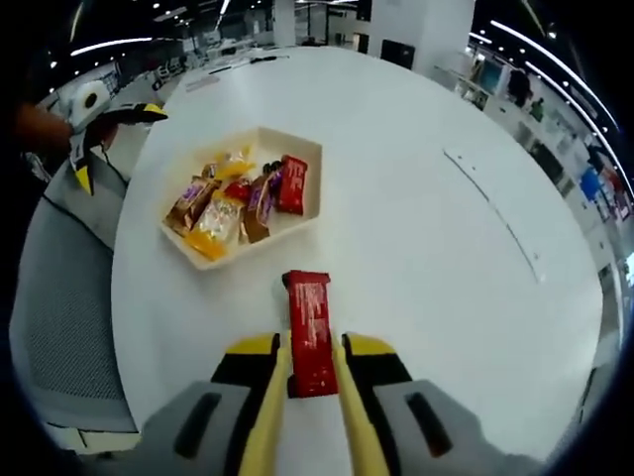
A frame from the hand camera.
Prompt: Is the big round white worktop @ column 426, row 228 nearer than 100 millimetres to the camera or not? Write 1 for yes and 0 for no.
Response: 0

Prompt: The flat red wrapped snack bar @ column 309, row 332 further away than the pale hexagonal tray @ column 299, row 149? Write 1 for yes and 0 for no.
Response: 0

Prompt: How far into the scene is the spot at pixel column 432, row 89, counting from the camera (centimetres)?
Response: 56.2 centimetres or so.

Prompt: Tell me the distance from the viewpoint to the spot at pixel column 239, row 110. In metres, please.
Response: Depth: 0.380 metres.

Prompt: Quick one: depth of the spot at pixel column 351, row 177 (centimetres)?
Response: The depth is 26.0 centimetres.

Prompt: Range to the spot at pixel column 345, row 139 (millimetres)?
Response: It's 306 millimetres away.

